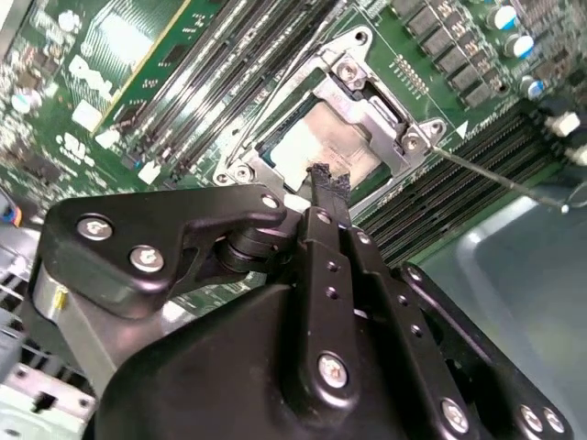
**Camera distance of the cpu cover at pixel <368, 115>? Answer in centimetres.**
About 15.8cm.

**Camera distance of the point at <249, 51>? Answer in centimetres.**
About 15.6cm.

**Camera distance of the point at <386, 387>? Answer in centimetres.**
About 7.4cm.

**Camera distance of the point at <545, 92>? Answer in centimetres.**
About 16.2cm.

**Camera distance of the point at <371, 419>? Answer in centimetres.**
About 6.5cm.

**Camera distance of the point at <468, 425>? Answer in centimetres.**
About 6.4cm.

